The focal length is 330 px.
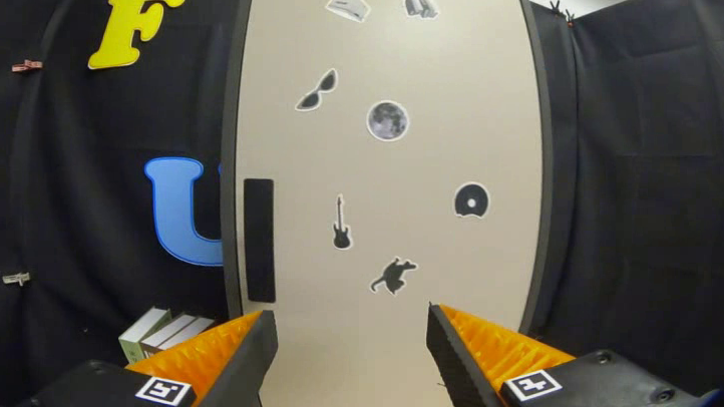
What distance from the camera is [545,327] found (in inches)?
43.81

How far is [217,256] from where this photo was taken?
76.3cm

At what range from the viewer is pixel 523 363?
88 millimetres

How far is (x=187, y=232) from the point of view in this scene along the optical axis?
745 millimetres

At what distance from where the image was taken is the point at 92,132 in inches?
26.37

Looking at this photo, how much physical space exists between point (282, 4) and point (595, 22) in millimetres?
1249

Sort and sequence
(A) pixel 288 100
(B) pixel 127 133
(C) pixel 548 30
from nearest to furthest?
(A) pixel 288 100, (B) pixel 127 133, (C) pixel 548 30

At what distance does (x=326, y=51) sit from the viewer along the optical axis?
1.043 ft

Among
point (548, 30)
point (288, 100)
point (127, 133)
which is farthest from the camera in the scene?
point (548, 30)

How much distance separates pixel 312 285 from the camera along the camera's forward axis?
341 mm

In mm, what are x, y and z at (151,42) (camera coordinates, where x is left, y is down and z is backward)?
(595, -504, -680)

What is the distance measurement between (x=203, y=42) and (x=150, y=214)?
54.6 centimetres

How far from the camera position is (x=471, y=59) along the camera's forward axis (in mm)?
332

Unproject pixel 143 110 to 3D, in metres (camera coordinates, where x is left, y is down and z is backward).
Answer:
(0.578, -0.267, -0.699)

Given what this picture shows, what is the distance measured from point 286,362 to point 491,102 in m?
0.428

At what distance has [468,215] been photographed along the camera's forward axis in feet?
1.142

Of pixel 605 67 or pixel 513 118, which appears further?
pixel 605 67

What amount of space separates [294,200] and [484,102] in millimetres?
244

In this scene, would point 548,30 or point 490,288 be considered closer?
point 490,288

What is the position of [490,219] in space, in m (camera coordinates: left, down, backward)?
(-0.145, 0.022, -0.351)

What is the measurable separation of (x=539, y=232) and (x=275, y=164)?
12.53 inches

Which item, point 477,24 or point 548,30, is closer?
point 477,24

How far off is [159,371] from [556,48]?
1.402m
